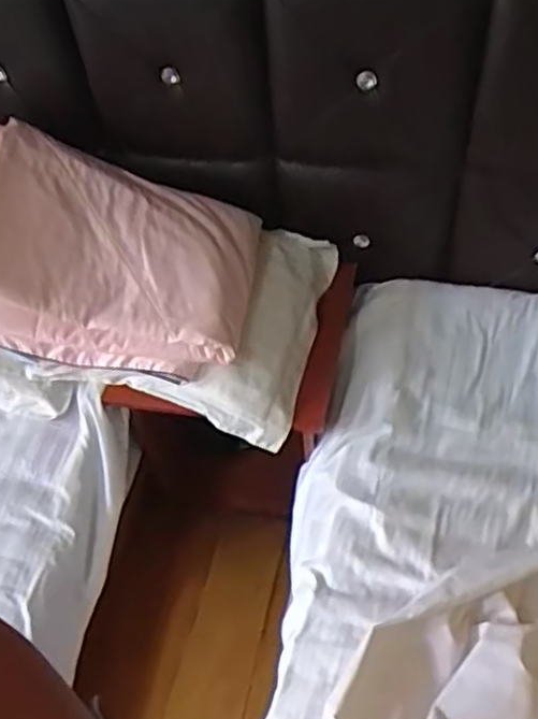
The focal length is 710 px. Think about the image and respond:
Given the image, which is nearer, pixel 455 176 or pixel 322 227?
pixel 455 176

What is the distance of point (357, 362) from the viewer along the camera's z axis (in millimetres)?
1353

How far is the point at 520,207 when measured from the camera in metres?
1.266

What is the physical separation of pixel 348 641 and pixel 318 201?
785mm

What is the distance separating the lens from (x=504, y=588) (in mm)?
1021

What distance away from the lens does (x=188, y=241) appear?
125.5 cm

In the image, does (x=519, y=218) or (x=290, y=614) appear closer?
(x=290, y=614)

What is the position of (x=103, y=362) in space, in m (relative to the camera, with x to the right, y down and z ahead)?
(-0.291, 0.007, 1.237)

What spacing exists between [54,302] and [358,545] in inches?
25.18

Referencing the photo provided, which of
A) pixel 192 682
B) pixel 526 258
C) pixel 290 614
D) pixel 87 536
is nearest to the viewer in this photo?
pixel 290 614

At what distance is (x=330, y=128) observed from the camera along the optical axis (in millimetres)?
1240

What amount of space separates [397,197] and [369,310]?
22.1 centimetres

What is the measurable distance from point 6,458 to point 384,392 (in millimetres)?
715

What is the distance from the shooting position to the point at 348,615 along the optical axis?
1059mm

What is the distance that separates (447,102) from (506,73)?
0.403 ft

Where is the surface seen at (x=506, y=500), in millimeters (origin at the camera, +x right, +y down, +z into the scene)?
(387, 231, 1160)

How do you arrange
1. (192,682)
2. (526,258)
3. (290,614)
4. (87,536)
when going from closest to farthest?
(290,614), (87,536), (526,258), (192,682)

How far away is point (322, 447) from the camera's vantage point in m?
1.261

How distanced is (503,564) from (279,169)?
779mm

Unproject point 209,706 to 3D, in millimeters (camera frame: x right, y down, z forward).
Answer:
(-131, 770, 1508)

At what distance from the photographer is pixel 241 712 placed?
1.499 metres

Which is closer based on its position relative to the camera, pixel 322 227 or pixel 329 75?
pixel 329 75

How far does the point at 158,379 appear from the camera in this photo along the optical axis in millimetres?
1259
